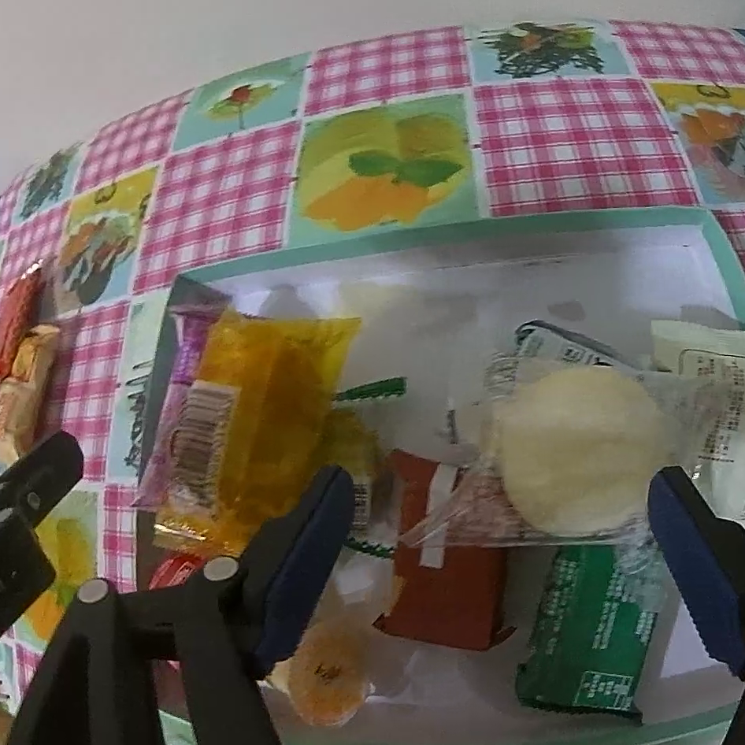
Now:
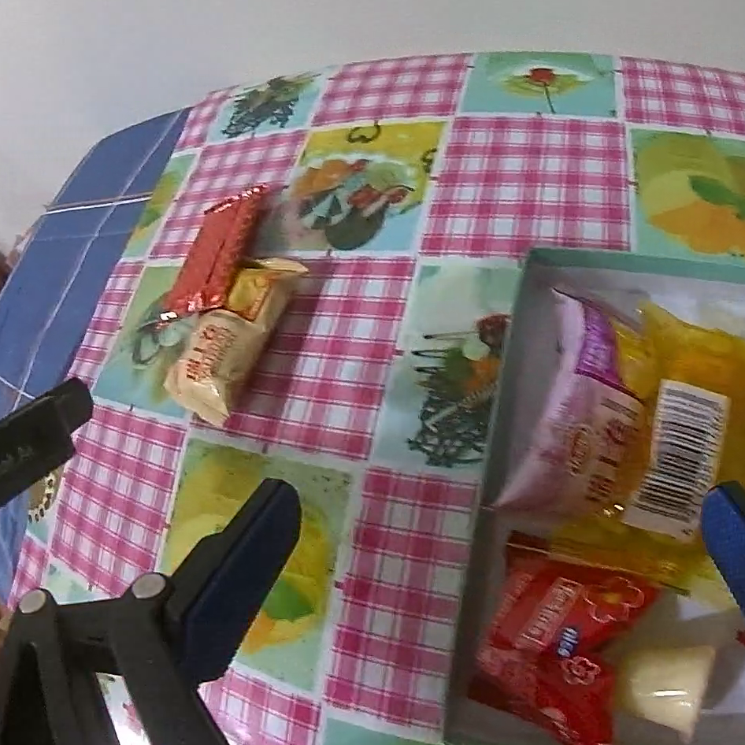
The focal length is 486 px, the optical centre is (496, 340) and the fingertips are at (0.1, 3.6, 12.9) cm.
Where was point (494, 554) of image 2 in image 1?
[157, 546]
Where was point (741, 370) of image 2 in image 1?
[263, 357]
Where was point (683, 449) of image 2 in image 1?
[199, 443]
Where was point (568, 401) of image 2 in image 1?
[167, 408]
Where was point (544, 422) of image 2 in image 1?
[158, 430]
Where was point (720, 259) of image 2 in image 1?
[365, 232]
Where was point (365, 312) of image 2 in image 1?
[100, 355]
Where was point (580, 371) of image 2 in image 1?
[175, 381]
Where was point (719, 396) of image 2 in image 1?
[232, 387]
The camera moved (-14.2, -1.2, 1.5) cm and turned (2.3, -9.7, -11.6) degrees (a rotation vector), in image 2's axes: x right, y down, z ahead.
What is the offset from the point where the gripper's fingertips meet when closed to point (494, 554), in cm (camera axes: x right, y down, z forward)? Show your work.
Match in image 1: (157, 546)
Lens distortion: too large to triangulate
Depth by eye ≈ 19.0 cm
Right of the camera ≈ -0.1 cm
Down from the camera ≈ 9.0 cm
From the fingertips = (right, down, depth) - fingertips = (-0.1, 9.0, 19.0) - (0.1, 3.6, 12.9) = (-0.2, 5.4, 6.1) cm
If I closed now, would that point be between the fingertips? no
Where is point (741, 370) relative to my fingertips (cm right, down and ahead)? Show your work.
Match in image 1: (263, 357)
Lens distortion: too large to triangulate
Depth by eye ≈ 15.9 cm
Right of the camera ≈ 8.8 cm
Down from the camera ≈ 1.1 cm
From the fingertips = (right, down, depth) - fingertips = (8.8, 1.1, 15.9) - (0.1, 3.6, 12.9) = (8.7, -2.5, 3.0) cm
If I closed now, would that point be between the fingertips? no
